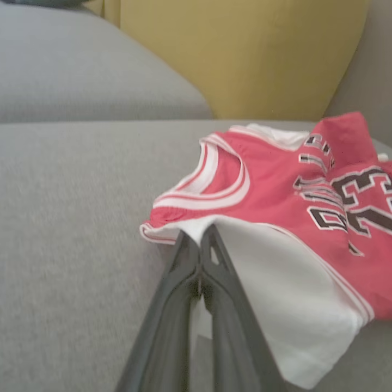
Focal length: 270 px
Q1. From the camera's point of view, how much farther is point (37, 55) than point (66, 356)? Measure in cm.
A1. 43.6 cm.

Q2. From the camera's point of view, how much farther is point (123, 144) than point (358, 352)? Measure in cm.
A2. 13.9 cm.

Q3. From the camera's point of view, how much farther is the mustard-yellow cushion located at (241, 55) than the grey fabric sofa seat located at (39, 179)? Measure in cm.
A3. 36.9 cm.

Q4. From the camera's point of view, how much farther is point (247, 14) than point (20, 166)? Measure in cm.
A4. 32.8 cm.

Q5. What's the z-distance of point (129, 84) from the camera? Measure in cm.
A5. 57.4 cm.

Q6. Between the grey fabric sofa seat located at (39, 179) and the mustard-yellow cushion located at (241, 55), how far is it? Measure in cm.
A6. 53.3 cm.

